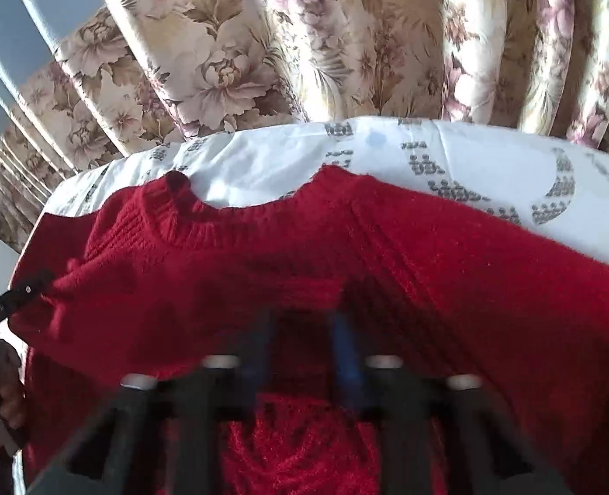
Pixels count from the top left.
point x=296, y=159-point x=424, y=226 closer to camera	Point x=424, y=226.
point x=440, y=48 z distance from camera	273 mm.
point x=496, y=248 distance from viewpoint	110 mm.
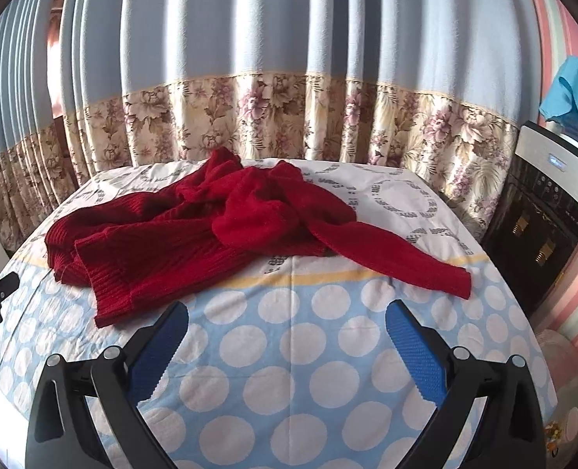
point x=265, y=292-point x=301, y=99 closer to camera	Point x=265, y=292.
point x=269, y=214 z distance from camera	283 mm.
point x=286, y=104 distance from viewpoint	739 mm.
